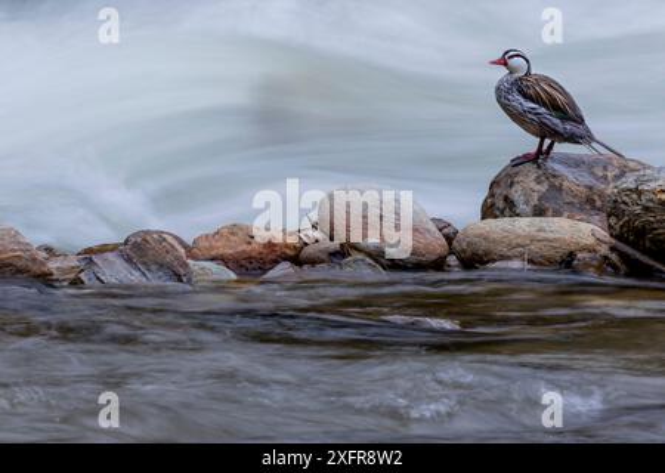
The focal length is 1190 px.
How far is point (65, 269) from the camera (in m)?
9.656
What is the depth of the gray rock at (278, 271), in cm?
1082.0
